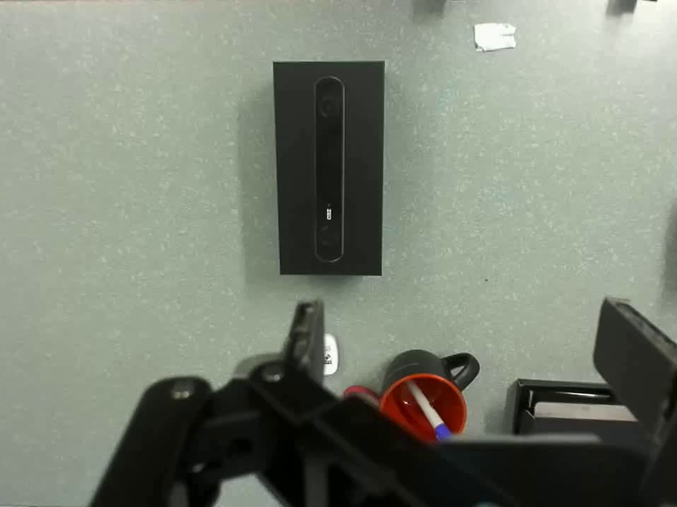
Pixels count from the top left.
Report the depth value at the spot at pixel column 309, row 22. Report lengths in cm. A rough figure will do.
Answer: 53
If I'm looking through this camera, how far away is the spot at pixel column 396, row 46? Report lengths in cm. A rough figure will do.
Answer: 53
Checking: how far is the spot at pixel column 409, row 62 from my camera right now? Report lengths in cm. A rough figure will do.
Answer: 53
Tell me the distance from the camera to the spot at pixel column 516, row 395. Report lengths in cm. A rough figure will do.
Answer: 59
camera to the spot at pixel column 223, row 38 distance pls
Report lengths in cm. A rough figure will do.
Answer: 54
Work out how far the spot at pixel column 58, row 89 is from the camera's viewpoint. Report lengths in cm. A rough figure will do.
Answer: 57
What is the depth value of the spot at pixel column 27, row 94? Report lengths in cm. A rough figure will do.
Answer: 57
